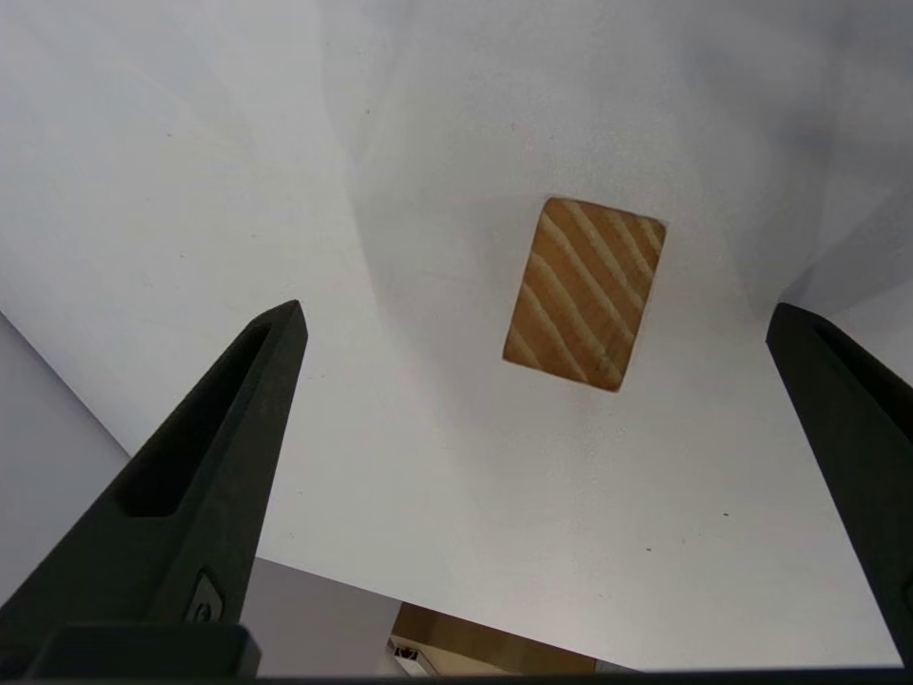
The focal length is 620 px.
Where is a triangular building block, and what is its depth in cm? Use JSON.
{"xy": [585, 292], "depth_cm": 12.4}
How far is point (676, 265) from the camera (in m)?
0.130
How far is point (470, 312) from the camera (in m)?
0.160
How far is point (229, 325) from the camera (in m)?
0.198
